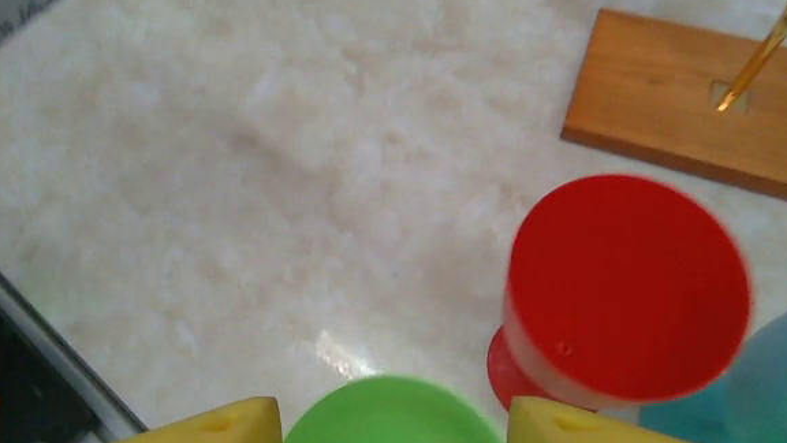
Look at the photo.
Q: To find the gold hook in a copy of this photo flipped top-to-bottom, should you look on the right or left?
A: right
Q: To get the red cup centred in the shot as soon as possible, should the camera turn left or right?
A: right
Q: Which is nearer to bumping into the top border of the picture: the gold hook or the red cup?
A: the gold hook
Q: For someone facing the lens head-on, which arm, right or left, would have to reach across their body to touch the gold hook?
A: right
Q: Is the red cup closer to the image's left edge than to its right edge?
A: no
Q: With depth measured from the camera, does `depth(the gold hook) > depth(the red cup)` hold?
A: yes
